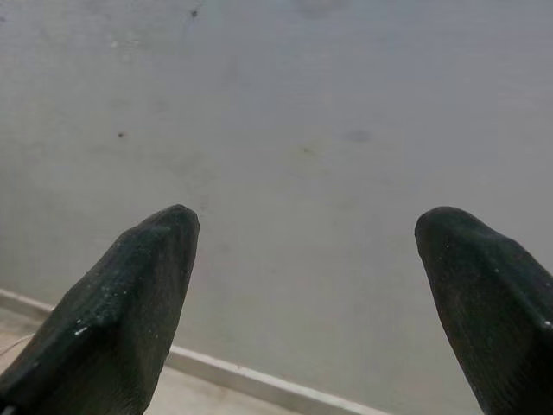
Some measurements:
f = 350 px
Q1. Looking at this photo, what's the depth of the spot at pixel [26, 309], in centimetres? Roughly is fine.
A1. It's 103 cm away.

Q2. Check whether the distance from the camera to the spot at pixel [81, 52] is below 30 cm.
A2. no

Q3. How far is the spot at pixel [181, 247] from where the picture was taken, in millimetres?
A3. Its depth is about 85 mm.

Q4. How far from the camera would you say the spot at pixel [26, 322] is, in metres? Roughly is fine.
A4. Depth: 1.06 m.

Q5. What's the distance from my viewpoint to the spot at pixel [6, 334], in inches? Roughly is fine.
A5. The camera is 41 in from the spot at pixel [6, 334].

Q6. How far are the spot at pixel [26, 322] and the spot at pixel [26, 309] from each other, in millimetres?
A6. The distance is about 59 mm.

